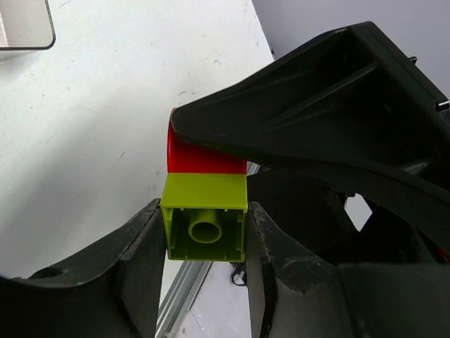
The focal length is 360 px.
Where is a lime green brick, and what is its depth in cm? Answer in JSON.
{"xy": [204, 206], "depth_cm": 12.9}
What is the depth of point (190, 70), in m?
0.433
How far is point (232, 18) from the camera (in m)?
0.505
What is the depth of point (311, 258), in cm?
8.5
